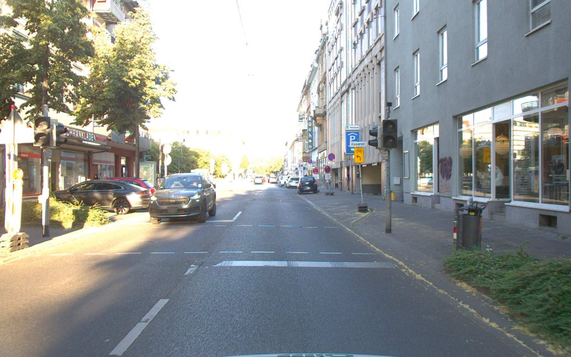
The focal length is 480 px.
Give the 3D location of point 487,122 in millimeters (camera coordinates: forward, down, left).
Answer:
(14811, -1565, -6082)

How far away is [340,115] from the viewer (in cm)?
4592

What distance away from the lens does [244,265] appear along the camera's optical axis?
331 inches

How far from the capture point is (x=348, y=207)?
77.8 feet

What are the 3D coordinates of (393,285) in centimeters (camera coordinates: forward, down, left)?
(691, 151, -148)

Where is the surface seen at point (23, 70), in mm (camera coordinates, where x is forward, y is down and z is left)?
(15359, -3203, 8521)

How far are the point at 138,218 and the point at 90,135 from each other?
1258 cm

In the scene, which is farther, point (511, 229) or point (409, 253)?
point (511, 229)

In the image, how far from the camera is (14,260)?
9233 mm

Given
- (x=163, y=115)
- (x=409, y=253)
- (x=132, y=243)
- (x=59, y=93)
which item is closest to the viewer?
(x=409, y=253)

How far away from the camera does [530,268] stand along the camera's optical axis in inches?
222

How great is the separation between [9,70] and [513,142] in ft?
53.2

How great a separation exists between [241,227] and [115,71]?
48.3 feet

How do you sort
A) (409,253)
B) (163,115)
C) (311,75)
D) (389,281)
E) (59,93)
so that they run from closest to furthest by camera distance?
(389,281), (409,253), (59,93), (163,115), (311,75)

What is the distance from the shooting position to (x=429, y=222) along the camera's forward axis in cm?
1463

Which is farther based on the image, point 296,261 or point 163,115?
point 163,115

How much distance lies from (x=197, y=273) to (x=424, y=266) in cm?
383

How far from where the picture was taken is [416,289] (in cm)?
680

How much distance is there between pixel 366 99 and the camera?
3260 centimetres

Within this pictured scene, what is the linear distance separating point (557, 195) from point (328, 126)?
144 ft

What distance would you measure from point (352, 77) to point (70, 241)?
1163 inches

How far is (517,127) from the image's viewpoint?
43.1 feet

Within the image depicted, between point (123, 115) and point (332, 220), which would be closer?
point (332, 220)
